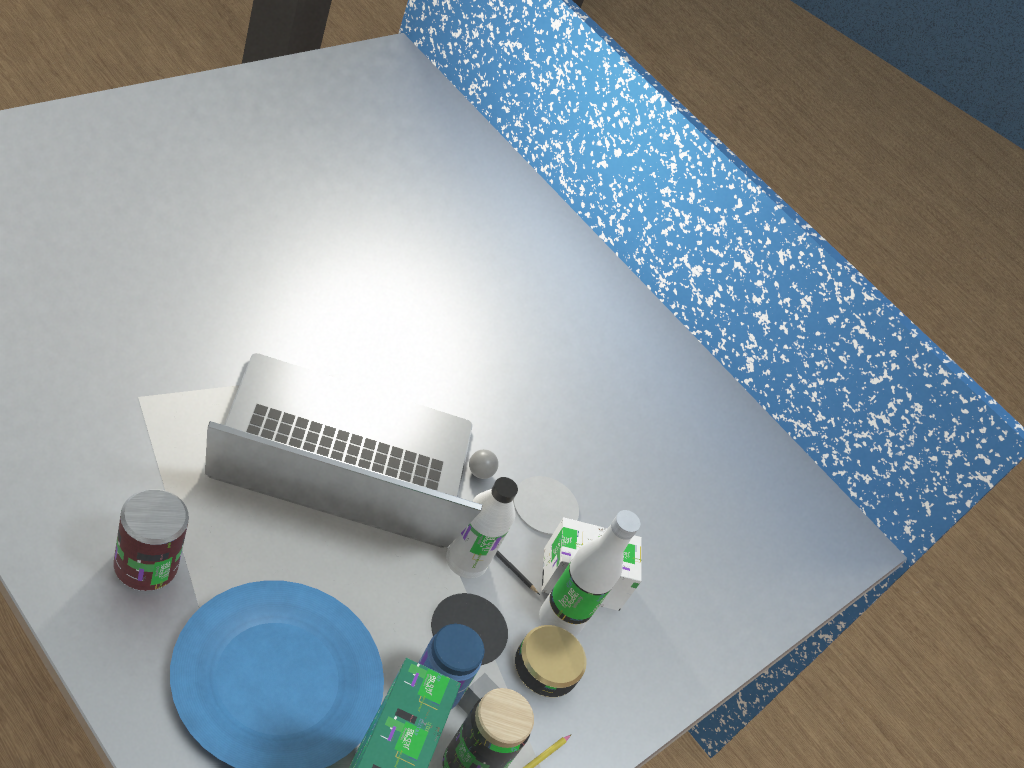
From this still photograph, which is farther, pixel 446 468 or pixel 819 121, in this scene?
pixel 819 121

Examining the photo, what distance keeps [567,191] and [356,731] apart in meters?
1.085

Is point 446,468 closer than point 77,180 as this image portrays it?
Yes

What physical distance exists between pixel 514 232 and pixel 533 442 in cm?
44.5

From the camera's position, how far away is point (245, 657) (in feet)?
4.617

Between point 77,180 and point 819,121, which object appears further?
point 819,121

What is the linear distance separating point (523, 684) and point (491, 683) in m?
0.078

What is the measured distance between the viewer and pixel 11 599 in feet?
4.505

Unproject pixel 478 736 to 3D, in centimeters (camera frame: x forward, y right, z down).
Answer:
(130.6, -3.6, 37.7)

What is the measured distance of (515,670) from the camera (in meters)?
1.514

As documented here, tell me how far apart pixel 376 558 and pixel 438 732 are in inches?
15.73

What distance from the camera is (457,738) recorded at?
1.356 meters

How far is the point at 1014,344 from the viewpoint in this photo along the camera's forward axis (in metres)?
3.575

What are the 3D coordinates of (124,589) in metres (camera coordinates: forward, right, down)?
(1.419, -0.450, 0.239)

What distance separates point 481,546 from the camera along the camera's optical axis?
4.997 feet

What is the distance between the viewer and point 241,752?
1327 mm

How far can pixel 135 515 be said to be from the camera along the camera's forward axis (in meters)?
1.359
